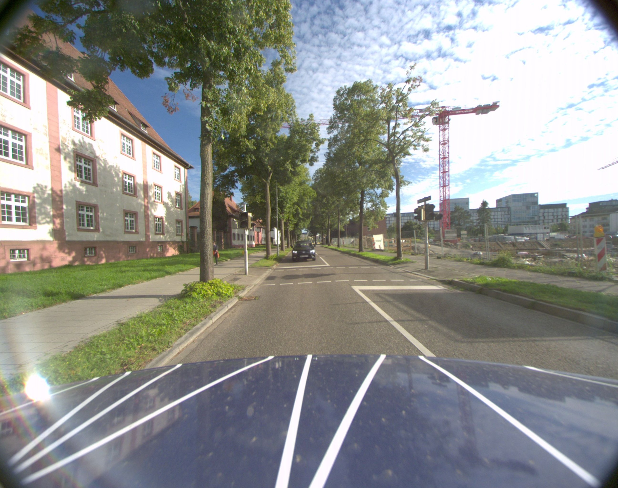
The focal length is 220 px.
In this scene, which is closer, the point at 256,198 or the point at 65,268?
the point at 65,268

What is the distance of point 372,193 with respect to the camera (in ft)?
73.0

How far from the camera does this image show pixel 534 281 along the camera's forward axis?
7.12 m

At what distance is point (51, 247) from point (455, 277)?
70.4 ft

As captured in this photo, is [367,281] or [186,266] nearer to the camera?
[367,281]

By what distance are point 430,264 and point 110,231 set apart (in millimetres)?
22823

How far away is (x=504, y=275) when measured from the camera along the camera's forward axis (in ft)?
27.8

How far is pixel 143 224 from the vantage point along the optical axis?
20.3 m

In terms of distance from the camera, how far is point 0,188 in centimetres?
1072

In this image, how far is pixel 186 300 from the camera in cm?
537

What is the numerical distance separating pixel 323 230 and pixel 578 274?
52.2 m

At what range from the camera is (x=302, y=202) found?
36789 millimetres

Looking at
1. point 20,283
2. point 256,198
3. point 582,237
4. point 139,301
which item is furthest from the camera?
point 256,198

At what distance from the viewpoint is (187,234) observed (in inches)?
1093

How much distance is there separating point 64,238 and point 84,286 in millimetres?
10125

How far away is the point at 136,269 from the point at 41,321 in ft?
26.0

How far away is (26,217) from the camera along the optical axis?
11902 mm

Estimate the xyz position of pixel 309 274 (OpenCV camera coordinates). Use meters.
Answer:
(-0.05, 1.43, 11.12)

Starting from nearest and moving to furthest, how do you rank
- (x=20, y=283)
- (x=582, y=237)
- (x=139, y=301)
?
(x=139, y=301), (x=582, y=237), (x=20, y=283)

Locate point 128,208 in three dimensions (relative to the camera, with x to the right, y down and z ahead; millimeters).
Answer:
(-15606, -3267, 18676)

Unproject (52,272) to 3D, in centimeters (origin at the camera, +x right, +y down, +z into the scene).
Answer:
(-1324, 133, 1114)

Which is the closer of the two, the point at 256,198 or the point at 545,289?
the point at 545,289

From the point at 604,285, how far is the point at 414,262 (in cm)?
718
